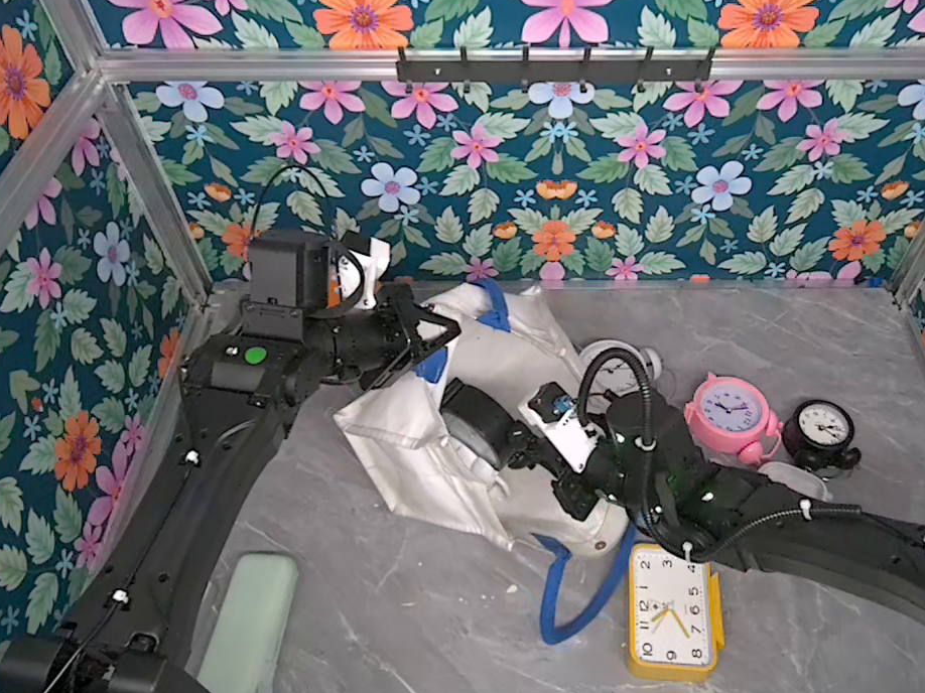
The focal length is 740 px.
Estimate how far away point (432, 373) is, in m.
0.723
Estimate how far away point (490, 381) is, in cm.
95.7
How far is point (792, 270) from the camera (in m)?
1.252
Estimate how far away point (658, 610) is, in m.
0.868
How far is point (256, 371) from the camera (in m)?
0.539
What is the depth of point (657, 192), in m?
1.137
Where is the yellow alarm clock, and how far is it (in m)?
(677, 613), 0.863 m
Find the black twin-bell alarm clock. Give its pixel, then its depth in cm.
(813, 435), 100.7 cm
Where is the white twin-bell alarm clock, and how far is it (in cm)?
(606, 365), 66.5 cm
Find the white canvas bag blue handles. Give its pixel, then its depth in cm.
(506, 334), 74.9 cm
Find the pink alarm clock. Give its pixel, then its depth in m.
(725, 413), 1.045 m
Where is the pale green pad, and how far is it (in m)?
(247, 638), 0.847 m
